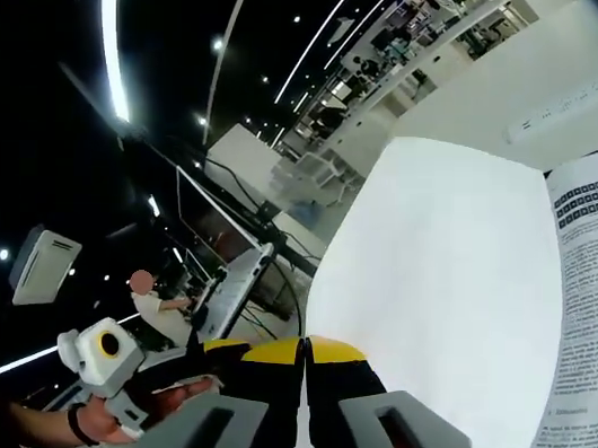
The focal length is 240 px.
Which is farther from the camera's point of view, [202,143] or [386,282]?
[202,143]

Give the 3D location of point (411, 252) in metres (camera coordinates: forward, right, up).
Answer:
(0.301, 0.154, -0.037)

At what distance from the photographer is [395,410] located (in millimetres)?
46

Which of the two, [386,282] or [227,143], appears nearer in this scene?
[386,282]

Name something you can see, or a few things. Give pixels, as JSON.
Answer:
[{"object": "printed page", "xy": [597, 265]}]

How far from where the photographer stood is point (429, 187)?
0.365 metres

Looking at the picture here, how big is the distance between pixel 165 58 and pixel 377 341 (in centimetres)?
331.0

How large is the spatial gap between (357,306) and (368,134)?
240.9cm

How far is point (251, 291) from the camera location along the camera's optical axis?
42.9 centimetres

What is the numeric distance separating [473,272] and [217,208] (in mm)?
426

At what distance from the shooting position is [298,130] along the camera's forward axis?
4.756 meters

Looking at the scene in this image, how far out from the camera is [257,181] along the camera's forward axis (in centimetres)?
433.5

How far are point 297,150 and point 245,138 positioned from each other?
3.622ft

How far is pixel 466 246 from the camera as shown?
0.699ft

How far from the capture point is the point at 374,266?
0.358 meters

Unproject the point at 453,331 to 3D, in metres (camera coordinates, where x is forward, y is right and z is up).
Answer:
(0.162, 0.136, -0.092)

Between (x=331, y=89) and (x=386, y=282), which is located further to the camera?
(x=331, y=89)

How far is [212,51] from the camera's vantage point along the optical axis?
2.442 metres
